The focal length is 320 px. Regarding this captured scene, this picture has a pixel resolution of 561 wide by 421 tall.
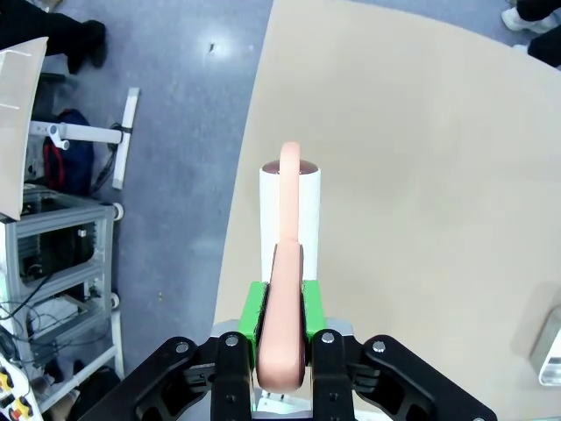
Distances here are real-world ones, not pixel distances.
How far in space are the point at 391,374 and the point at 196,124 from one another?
130.8cm

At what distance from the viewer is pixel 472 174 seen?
1.209ft

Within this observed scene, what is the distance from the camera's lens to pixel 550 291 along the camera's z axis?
35.7cm

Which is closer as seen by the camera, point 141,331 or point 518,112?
point 518,112

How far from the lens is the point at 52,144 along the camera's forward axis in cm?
125.4

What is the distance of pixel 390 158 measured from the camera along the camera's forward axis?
0.388m

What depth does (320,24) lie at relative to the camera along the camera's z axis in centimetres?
38.3

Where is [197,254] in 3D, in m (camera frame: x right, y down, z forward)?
(-0.347, 0.169, 1.326)

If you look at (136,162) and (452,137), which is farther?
(136,162)

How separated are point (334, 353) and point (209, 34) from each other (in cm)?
143.1

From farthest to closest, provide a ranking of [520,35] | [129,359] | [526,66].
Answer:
1. [129,359]
2. [520,35]
3. [526,66]

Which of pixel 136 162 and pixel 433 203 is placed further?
pixel 136 162

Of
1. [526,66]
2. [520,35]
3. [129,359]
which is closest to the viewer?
[526,66]

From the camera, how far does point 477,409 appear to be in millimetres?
70

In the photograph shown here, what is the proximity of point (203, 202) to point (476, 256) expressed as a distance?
3.585 ft

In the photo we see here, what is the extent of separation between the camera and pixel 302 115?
15.85 inches

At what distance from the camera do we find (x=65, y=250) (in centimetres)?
123.1

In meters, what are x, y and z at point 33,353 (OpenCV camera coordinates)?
(-0.985, 0.557, 0.919)

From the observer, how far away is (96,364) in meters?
1.304

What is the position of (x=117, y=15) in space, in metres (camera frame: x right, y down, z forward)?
(-0.854, -1.053, 1.293)

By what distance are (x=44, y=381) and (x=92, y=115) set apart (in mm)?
1386

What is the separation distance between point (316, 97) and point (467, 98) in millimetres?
209

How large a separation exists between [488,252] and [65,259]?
154.9 centimetres
